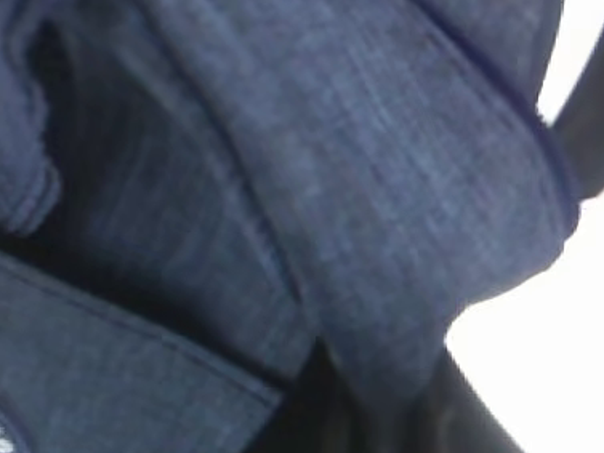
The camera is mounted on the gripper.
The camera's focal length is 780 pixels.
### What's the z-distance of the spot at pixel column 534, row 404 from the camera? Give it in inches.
11.1 inches or so.

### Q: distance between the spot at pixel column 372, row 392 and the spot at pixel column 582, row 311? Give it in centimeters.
Estimated: 22.9 centimeters.

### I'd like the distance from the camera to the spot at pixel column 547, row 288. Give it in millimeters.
It's about 299 millimeters away.

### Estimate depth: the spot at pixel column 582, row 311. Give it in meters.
It's roughly 0.302 meters from the lens.

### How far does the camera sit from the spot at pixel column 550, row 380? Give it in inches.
11.3 inches, roughly.

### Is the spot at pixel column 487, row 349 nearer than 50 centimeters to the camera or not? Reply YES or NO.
YES

